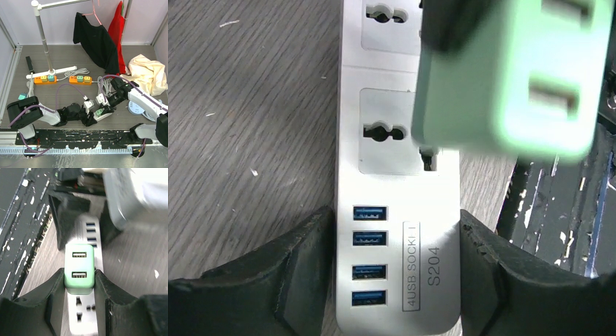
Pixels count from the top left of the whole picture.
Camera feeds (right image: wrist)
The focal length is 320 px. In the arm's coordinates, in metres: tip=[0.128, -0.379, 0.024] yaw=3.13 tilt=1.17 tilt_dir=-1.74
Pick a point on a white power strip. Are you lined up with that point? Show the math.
White power strip: pixel (397, 242)
Spot straight below the gripper: (391, 216)
Offset right in the picture ~ -0.009 m
Offset up in the picture ~ -0.014 m
Picture right, in the arm's axes = (cos(yaw), sin(yaw)) = (cos(3.13), sin(3.13)) = (-1.000, 0.012)
Picture up, in the arm's axes = (-sin(yaw), cos(yaw)) = (-0.012, -1.000)
Move = offset right * picture right + offset up * picture up = -0.009 * (-1.000, 0.012) + (-0.014) * (-0.012, -1.000) = (0.009, 0.014) m
Goal = tip + move = (0.128, -0.379) + (0.009, 0.014) = (0.137, -0.365) m
Distance to move = sqrt(0.009**2 + 0.014**2) = 0.017 m
Lined up (within 0.02 m)? 0.017 < 0.02, so yes
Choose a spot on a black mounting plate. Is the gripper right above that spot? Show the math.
Black mounting plate: pixel (593, 213)
Spot straight below the gripper: (391, 216)
Offset right in the picture ~ 0.144 m
Offset up in the picture ~ 0.011 m
Picture right, in the arm's axes = (cos(yaw), sin(yaw)) = (cos(3.13), sin(3.13)) = (-1.000, 0.012)
Picture up, in the arm's axes = (-sin(yaw), cos(yaw)) = (-0.012, -1.000)
Move = offset right * picture right + offset up * picture up = 0.144 * (-1.000, 0.012) + 0.011 * (-0.012, -1.000) = (-0.144, -0.009) m
Goal = tip + move = (0.128, -0.379) + (-0.144, -0.009) = (-0.016, -0.388) m
Distance to move = sqrt((-0.144)**2 + (-0.009)**2) = 0.144 m
Lined up (within 0.02 m)? 0.144 >= 0.02, so no
